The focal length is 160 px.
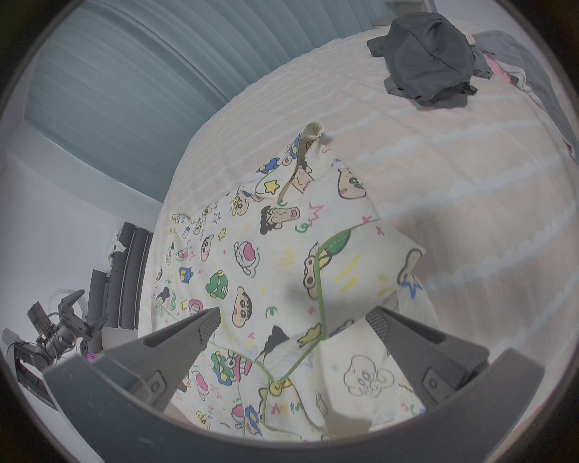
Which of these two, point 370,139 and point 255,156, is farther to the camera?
point 255,156

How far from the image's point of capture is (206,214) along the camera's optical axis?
31.8 centimetres

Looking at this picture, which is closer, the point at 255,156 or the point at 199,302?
the point at 199,302

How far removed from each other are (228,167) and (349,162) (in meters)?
0.302

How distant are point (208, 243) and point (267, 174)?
0.172 meters

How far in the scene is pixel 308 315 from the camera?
0.451 feet

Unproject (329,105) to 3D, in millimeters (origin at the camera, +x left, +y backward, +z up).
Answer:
(-79, -251, 247)

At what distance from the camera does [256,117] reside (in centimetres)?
40.8

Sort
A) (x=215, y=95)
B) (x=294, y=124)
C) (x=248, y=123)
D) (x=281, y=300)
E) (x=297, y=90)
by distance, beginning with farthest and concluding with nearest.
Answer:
(x=215, y=95)
(x=248, y=123)
(x=297, y=90)
(x=294, y=124)
(x=281, y=300)

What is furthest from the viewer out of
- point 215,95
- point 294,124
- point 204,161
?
point 215,95

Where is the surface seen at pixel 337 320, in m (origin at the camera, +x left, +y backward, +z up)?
(-0.029, -0.082, -0.052)

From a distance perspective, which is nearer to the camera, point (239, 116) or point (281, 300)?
point (281, 300)

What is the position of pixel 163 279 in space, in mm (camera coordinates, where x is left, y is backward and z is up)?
(325, -324, -125)

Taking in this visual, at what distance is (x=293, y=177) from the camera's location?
0.210m

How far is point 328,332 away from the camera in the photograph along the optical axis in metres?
0.084

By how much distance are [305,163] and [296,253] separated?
0.405 feet

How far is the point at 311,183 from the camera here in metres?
0.187

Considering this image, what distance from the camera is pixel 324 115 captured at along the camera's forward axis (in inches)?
9.70

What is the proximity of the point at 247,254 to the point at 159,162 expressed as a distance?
6.389 feet

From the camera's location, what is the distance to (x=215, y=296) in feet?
0.717

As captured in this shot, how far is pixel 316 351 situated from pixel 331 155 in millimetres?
233

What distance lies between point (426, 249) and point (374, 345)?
0.313ft

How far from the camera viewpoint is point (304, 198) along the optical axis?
0.200 metres
